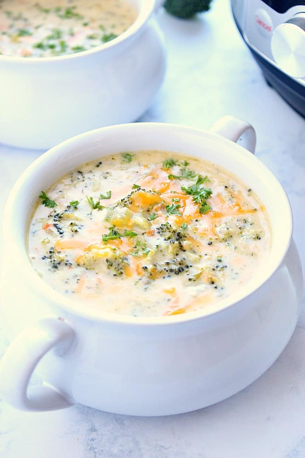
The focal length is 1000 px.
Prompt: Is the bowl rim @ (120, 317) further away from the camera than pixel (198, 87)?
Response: No.

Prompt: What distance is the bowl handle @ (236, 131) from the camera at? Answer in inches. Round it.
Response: 20 in.

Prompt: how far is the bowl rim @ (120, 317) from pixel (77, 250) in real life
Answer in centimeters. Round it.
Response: 6 cm.

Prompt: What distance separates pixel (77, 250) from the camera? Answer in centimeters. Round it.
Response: 46 cm.

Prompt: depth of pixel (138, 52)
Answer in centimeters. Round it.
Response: 58 cm.

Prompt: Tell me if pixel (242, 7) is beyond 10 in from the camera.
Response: Yes.

